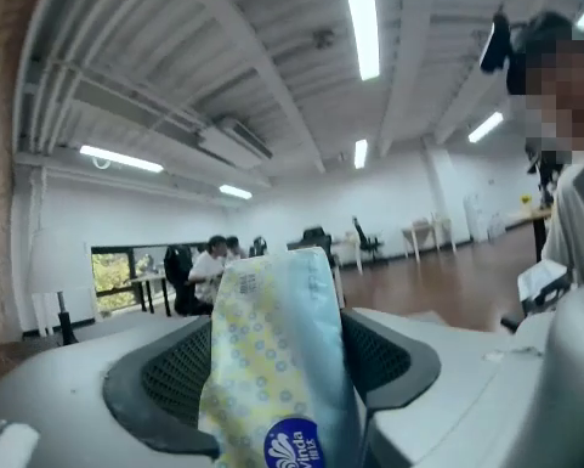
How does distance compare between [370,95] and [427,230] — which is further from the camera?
[427,230]

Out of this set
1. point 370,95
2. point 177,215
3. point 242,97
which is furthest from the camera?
point 177,215

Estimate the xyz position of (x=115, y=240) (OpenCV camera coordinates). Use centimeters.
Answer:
(-330.3, 19.6, 255.6)

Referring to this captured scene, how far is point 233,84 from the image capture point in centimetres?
165.9

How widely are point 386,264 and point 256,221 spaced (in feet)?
11.519

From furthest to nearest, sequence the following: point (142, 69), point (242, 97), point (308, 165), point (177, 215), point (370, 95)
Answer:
point (308, 165), point (177, 215), point (370, 95), point (242, 97), point (142, 69)

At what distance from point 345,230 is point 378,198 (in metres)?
1.123

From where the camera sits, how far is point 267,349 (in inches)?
3.45

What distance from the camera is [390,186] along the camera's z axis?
4235 mm

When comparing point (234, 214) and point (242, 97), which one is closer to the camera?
point (242, 97)

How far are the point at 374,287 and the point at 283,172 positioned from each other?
11.963ft

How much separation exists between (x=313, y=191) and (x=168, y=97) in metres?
3.851

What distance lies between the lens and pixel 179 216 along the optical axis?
3974 millimetres

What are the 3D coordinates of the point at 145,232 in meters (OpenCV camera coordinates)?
(-3.081, 0.034, 3.147)

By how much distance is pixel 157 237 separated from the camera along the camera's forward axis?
3436 millimetres

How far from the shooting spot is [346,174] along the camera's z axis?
451.1cm

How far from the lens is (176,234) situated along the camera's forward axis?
3928mm

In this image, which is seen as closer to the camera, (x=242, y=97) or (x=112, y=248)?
(x=242, y=97)

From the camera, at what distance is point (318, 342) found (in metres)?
0.089

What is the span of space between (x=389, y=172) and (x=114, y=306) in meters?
6.729

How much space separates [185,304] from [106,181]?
252.6 centimetres

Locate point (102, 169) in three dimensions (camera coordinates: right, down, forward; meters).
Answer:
(-3.036, -0.990, 1.921)

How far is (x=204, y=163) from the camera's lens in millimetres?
3223
